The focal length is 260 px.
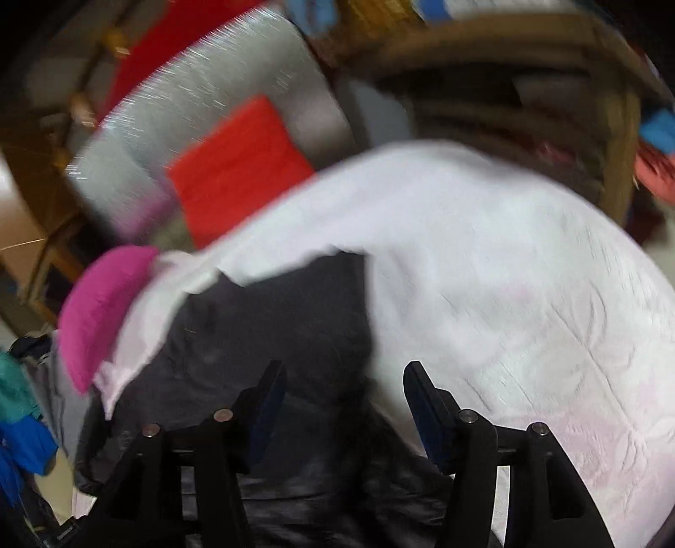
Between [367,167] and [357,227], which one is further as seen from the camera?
[367,167]

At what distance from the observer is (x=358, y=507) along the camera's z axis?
12.9 centimetres

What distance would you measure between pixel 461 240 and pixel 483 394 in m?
0.172

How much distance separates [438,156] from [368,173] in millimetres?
144

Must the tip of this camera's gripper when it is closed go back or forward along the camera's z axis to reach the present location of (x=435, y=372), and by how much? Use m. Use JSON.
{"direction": "forward", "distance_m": 0.061}

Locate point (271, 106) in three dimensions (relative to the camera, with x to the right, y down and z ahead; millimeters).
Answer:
(-220, -590, 629)

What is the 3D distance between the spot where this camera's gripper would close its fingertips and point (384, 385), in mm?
88

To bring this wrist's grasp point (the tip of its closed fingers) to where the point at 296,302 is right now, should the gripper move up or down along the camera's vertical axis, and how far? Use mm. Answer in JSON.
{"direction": "up", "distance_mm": 29}

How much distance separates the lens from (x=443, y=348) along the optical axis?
20.0 cm

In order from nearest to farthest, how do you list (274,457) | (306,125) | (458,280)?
(274,457) < (458,280) < (306,125)

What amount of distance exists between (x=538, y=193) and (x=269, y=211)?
1.714 ft

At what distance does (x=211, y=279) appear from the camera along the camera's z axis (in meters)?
0.464

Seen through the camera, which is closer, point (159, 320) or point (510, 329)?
point (510, 329)

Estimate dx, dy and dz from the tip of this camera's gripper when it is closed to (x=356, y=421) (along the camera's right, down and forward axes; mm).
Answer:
(10, 55, 45)

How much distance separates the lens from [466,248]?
0.254 meters

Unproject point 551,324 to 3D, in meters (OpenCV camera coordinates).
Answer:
(0.177, 0.025, 0.165)

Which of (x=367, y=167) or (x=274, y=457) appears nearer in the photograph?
(x=274, y=457)

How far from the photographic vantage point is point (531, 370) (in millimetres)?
154

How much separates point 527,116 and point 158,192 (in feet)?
3.669

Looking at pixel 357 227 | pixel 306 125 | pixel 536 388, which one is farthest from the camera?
pixel 306 125

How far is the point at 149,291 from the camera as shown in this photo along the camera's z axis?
19.08 inches

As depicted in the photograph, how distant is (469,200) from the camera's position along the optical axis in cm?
30.2

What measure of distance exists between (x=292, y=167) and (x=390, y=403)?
639 millimetres

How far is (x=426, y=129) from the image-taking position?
762 millimetres

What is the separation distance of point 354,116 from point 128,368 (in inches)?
40.60

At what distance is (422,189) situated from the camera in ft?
1.168

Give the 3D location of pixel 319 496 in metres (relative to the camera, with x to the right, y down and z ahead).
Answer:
(-0.016, 0.140, 0.141)
